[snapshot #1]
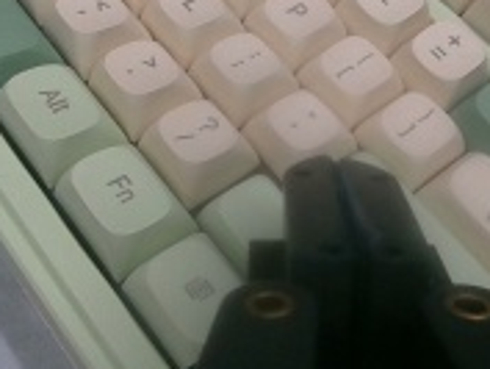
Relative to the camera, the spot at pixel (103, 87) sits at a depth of 4.9 in.
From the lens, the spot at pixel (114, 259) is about 4.2 in away.
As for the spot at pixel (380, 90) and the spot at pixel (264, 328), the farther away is the spot at pixel (380, 90).
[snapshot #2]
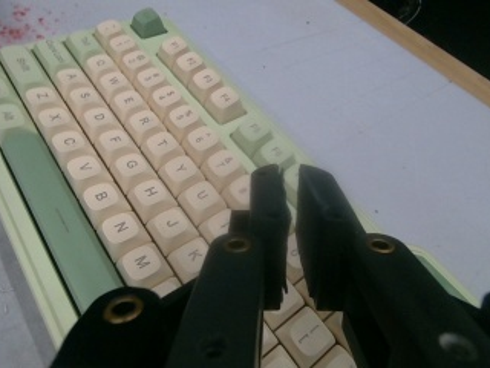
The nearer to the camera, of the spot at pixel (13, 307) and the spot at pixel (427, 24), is the spot at pixel (13, 307).
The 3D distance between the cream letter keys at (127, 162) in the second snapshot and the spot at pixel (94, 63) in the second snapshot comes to 3.2 in.
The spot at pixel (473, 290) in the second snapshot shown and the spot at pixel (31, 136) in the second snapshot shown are 10.0 in apart.
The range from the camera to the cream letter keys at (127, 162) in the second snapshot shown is 6.5 in.
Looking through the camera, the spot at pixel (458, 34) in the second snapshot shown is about 57.1 in away.
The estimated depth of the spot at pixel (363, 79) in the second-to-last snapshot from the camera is 5.0 in.
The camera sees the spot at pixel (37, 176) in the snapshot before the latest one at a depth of 4.7 in.
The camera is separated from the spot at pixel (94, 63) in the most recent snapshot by 8.0 in.
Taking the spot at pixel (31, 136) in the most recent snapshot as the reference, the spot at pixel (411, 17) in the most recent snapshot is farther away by 56.6 in.
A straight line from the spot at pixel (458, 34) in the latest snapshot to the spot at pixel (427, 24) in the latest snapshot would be 6.5 in long.
